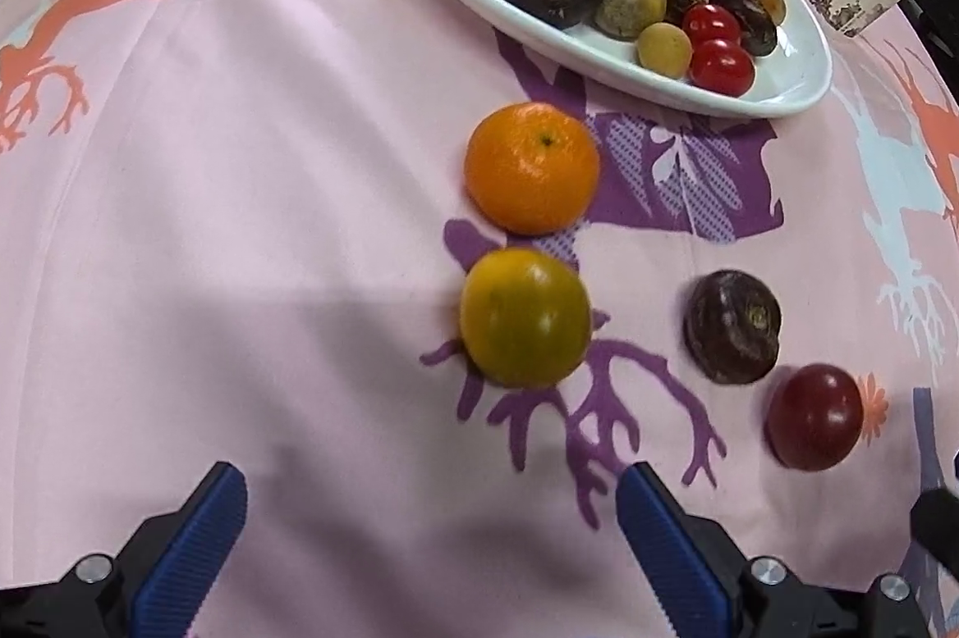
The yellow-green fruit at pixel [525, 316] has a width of 3.7 cm.
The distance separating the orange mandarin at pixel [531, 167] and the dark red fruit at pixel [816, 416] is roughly 12.8 cm.
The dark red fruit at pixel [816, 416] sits 13.3 cm from the camera.
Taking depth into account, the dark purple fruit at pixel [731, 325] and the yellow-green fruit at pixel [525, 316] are 7.5 cm apart.
